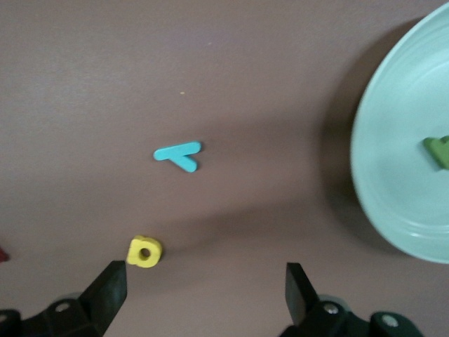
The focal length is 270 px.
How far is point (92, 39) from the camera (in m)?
0.190
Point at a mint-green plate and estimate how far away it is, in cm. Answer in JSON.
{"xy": [401, 184], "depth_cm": 22.0}
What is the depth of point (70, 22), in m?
0.187
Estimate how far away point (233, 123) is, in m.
0.208
